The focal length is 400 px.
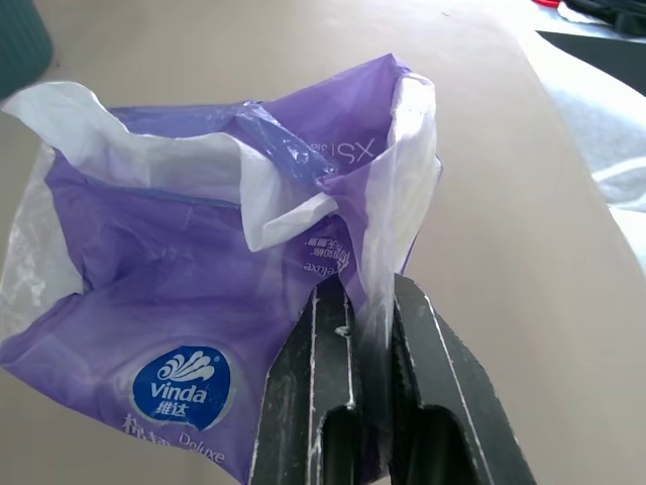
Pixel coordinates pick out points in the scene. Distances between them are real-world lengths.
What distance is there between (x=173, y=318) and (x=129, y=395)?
0.070 feet

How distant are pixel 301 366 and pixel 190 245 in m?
0.06

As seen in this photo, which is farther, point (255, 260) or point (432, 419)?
point (255, 260)

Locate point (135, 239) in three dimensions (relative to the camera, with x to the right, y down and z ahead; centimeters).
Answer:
(-5.4, -0.1, 11.7)

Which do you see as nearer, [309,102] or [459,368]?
[459,368]

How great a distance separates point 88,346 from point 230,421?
4.6cm

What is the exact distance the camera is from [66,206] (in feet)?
0.38

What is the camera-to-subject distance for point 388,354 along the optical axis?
0.228 ft

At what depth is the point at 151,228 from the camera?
0.383ft

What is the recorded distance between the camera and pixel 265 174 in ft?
0.33

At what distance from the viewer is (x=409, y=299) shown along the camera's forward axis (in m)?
0.07

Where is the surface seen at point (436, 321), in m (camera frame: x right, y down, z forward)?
(0.021, 0.014, 0.070)

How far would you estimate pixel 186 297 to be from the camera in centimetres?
11.0

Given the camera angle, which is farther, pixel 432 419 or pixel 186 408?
pixel 186 408

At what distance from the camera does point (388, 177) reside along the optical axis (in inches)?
2.91

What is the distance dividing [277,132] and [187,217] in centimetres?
3.7

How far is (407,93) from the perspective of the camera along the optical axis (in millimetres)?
91

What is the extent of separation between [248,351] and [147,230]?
48 millimetres

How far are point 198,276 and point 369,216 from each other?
0.06 metres

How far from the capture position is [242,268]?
0.11 meters

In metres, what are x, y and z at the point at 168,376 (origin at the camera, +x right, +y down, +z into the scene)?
(-0.036, 0.032, 0.095)
